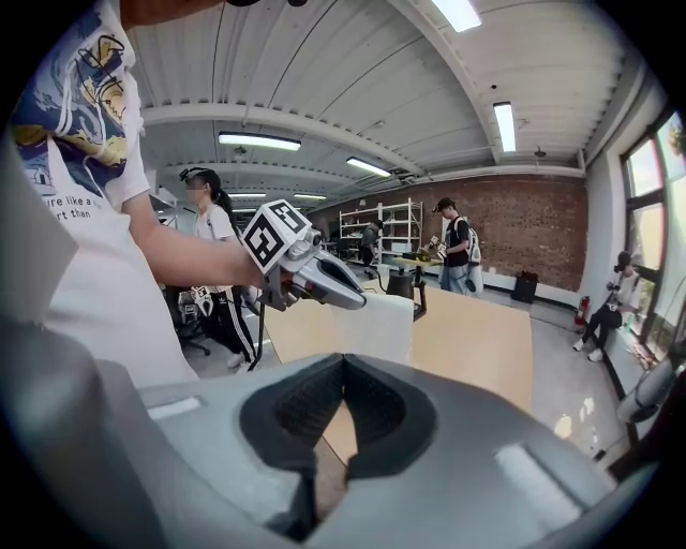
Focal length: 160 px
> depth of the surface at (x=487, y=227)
Seen from the camera, the surface at (x=487, y=227) lies at a depth of 2.75 m.
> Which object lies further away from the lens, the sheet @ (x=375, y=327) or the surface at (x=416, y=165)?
Between the sheet @ (x=375, y=327) and the surface at (x=416, y=165), the more distant from the lens is the surface at (x=416, y=165).
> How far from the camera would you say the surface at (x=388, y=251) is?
The range from the camera to the surface at (x=388, y=251) is 4.56 m.
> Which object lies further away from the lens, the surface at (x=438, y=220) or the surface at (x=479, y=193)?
Between the surface at (x=479, y=193) and the surface at (x=438, y=220), the one that lies farther from the camera is the surface at (x=438, y=220).
